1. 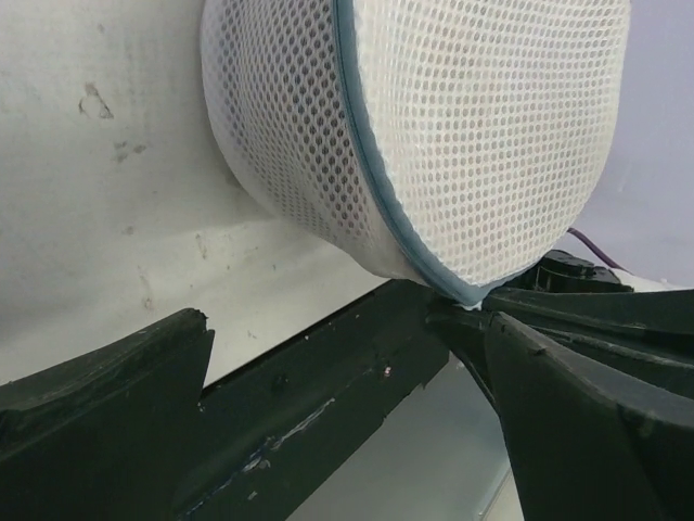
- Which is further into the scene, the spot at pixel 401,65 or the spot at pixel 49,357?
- Seen from the camera, of the spot at pixel 401,65 and the spot at pixel 49,357 the further one is the spot at pixel 49,357.
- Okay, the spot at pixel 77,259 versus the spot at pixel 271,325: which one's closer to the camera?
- Of the spot at pixel 77,259 and the spot at pixel 271,325, the camera is closer to the spot at pixel 77,259.
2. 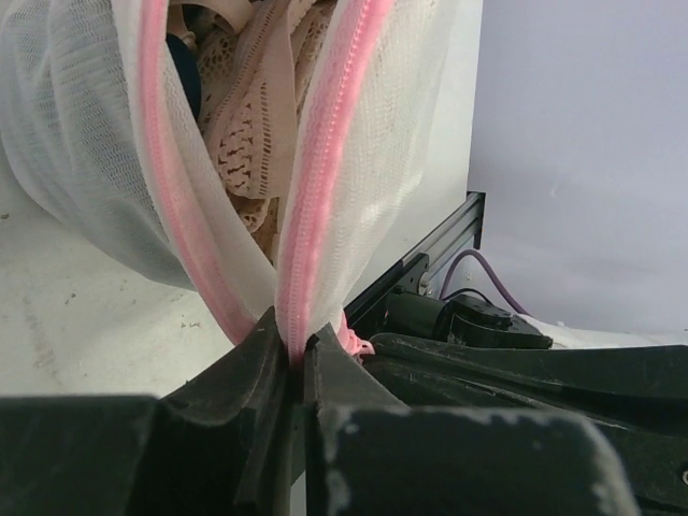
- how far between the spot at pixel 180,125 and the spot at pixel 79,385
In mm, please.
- The spot at pixel 79,385 lies at a distance from the spot at pixel 180,125 of about 163 mm.
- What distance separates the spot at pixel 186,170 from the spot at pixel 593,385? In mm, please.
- The distance from the spot at pixel 186,170 to the spot at pixel 593,385 is 163 mm.
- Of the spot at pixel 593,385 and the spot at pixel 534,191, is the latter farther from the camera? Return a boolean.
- True
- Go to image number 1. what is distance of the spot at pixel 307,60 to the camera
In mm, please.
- Along the camera's viewing axis, the spot at pixel 307,60 is 136 mm out.
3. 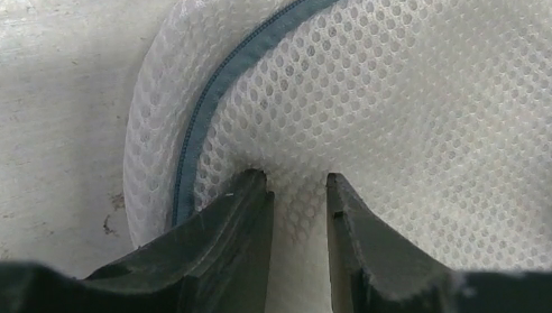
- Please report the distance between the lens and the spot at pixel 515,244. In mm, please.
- In camera coordinates, the spot at pixel 515,244 has a depth of 170 mm.
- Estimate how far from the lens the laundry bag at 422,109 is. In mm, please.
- From the lens, the laundry bag at 422,109 is about 149 mm away.
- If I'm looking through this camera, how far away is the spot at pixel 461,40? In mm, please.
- The estimated depth of the spot at pixel 461,40 from the camera is 141 mm.
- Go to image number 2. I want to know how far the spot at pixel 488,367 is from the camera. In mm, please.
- The picture puts the spot at pixel 488,367 at a depth of 185 mm.
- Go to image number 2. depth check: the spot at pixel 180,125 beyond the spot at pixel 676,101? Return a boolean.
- False
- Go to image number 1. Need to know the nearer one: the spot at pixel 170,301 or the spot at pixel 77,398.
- For the spot at pixel 170,301 versus the spot at pixel 77,398, closer to the camera is the spot at pixel 77,398.
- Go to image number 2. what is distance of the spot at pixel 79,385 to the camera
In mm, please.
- Looking through the camera, the spot at pixel 79,385 is about 213 mm away.
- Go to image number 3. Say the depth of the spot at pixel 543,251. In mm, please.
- The spot at pixel 543,251 lies at roughly 171 mm from the camera.
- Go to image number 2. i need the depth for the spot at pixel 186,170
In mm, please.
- The camera sees the spot at pixel 186,170 at a depth of 117 mm.
